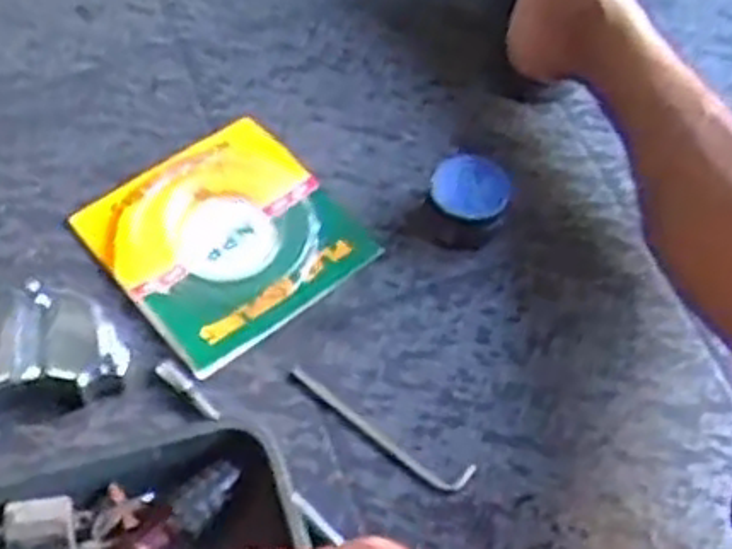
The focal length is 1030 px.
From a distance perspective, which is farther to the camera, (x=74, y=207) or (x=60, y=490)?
(x=74, y=207)

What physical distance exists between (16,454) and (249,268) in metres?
0.223

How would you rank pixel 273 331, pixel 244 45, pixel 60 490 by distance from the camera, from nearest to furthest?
pixel 60 490, pixel 273 331, pixel 244 45

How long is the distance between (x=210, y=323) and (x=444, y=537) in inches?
9.09

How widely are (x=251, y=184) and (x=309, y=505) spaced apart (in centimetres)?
27.2

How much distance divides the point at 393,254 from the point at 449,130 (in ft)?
0.437

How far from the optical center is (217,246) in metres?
0.813

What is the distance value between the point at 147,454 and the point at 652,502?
1.148 feet

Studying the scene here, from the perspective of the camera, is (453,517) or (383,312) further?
(383,312)

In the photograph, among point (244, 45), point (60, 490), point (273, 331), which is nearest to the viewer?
point (60, 490)

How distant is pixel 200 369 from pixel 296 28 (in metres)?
0.346

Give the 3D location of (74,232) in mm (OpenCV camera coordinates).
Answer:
(-230, -33, 805)

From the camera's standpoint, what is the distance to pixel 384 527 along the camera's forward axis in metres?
0.706

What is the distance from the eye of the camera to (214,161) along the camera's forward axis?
2.768ft

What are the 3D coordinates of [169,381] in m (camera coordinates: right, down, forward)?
(-0.141, 0.077, 0.739)

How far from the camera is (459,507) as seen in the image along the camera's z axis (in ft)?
2.357

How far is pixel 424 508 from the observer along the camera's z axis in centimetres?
71.5

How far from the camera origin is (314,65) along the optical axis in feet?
3.002

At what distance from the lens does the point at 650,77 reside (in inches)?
31.52

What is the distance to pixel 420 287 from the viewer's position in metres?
0.803

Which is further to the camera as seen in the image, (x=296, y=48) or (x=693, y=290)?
(x=296, y=48)

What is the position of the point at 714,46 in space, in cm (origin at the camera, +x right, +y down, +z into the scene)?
(31.4, -20.6, 94.8)

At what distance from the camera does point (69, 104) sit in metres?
0.875
